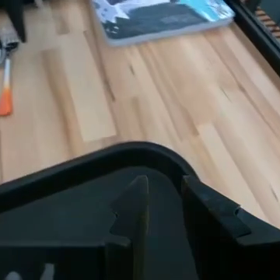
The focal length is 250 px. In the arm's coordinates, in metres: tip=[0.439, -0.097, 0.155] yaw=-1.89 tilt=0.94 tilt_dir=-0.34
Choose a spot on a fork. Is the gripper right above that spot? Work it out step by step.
Fork: pixel (6, 93)
Where the gripper would land: (150, 251)
Offset right in the image ≈ -0.188 m
Offset up in the image ≈ 0.190 m
Image right, in the arm's axes = (cos(yaw), sin(yaw)) = (cos(-1.89), sin(-1.89)) = (-0.314, -0.949)
Image up, in the arm's axes = (-sin(yaw), cos(yaw)) = (0.949, -0.314)
Move = offset right × image right + offset up × image up = -0.188 × (-0.314, -0.949) + 0.190 × (0.949, -0.314) = (0.239, 0.119) m
New position = tip + move = (0.439, -0.097) + (0.239, 0.119) = (0.678, 0.022) m
Length of the move = √(0.239² + 0.119²) = 0.267 m
Lined up (within 0.02 m)? 0.267 ≥ 0.02, so no
